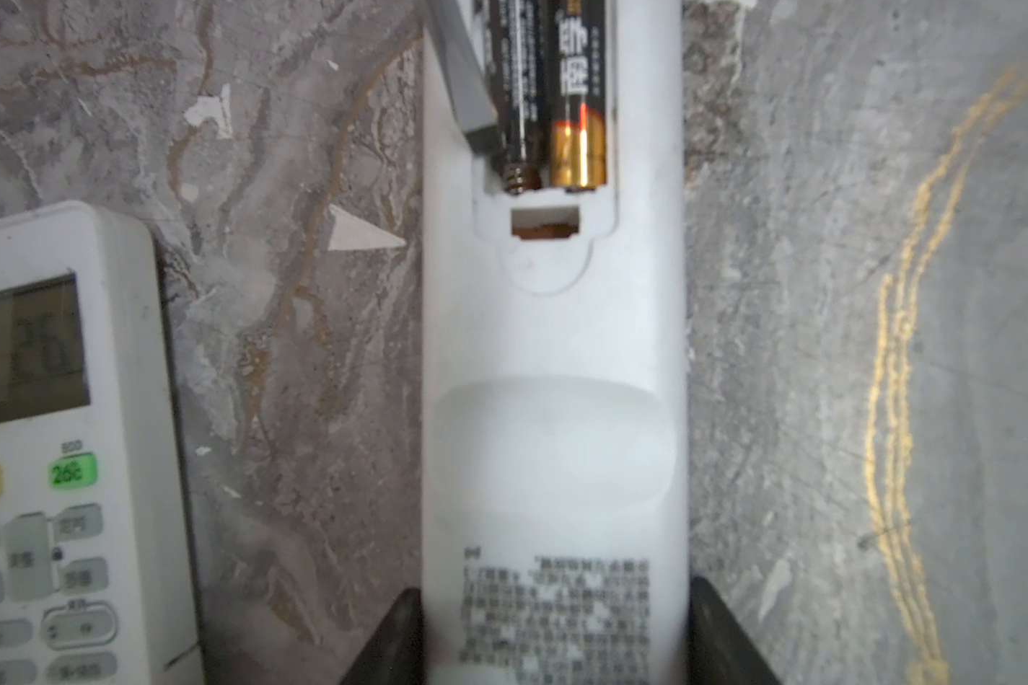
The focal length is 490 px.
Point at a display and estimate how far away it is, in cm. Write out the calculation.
Pixel: (15, 347)
Edges: (3, 292), (28, 416)
Apparent size = √((28 - 3)² + (416 - 292)²) = 126 px
Real size ≈ 2.7 cm
Depth = focal length · real size / apparent size = 490 · 2.7 / 126 = 10.5 cm
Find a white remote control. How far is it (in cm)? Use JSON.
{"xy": [68, 650], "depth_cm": 10.1}
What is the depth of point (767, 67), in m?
0.10
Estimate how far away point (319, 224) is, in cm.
11.3
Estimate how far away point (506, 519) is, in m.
0.08
